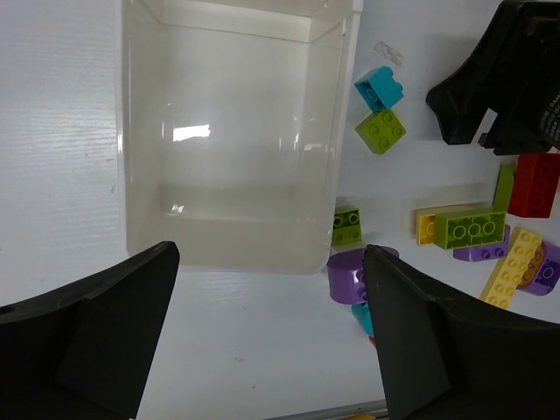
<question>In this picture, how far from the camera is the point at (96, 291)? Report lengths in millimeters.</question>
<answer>around 90 millimeters</answer>
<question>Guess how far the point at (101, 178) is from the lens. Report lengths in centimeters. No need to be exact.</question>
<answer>around 30 centimeters</answer>
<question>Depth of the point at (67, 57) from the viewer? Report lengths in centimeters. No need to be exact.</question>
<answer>around 27 centimeters</answer>
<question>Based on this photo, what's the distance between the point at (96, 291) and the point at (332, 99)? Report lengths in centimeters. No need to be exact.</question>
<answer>around 20 centimeters</answer>
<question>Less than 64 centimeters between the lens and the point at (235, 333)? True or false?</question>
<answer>true</answer>
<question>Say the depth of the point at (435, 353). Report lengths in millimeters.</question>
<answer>around 77 millimeters</answer>
